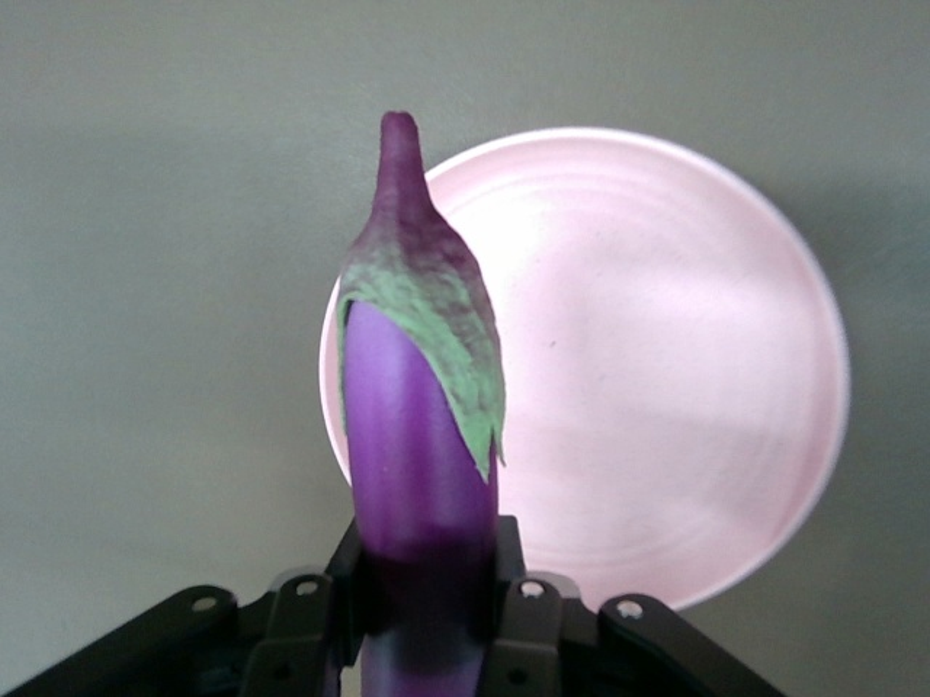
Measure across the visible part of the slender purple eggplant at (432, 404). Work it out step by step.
Actual size ≈ 3.4 cm
Edges: (343, 411), (504, 400)
Apparent size = √((504 - 343)² + (411 - 400)²) = 161 px
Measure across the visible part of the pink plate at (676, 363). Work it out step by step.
Actual size ≈ 17.9 cm
Edges: (608, 131), (710, 595)
Apparent size = √((710 - 608)² + (595 - 131)²) = 475 px
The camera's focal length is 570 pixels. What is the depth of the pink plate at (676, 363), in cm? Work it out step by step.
Depth = focal length × actual size / apparent size = 570 × 17.9 / 475 = 21.5 cm
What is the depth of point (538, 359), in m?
0.227
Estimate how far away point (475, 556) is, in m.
0.124
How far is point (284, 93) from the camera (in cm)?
23.2
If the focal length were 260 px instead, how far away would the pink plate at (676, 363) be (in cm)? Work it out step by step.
Depth = focal length × actual size / apparent size = 260 × 17.9 / 475 = 9.8 cm
